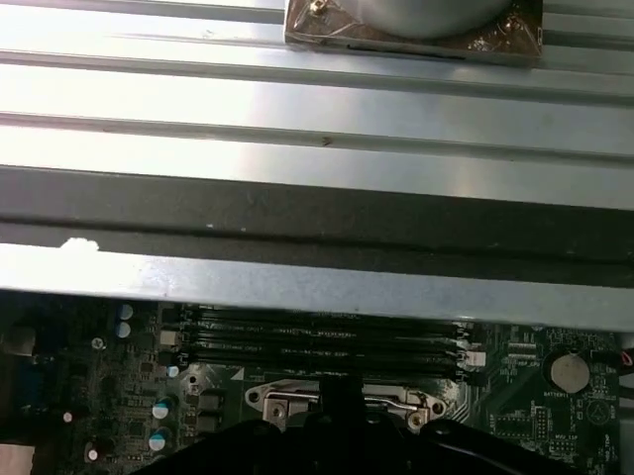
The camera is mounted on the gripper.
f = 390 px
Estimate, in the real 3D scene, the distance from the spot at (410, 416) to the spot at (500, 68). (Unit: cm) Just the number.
21.6
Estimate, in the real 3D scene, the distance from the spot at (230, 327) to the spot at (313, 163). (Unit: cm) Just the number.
10.8
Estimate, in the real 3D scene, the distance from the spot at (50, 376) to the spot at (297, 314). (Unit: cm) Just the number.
12.9
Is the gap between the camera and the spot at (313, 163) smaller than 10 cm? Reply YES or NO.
NO.
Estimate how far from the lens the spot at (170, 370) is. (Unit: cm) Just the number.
19.2
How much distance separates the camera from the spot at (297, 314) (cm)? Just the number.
20.3
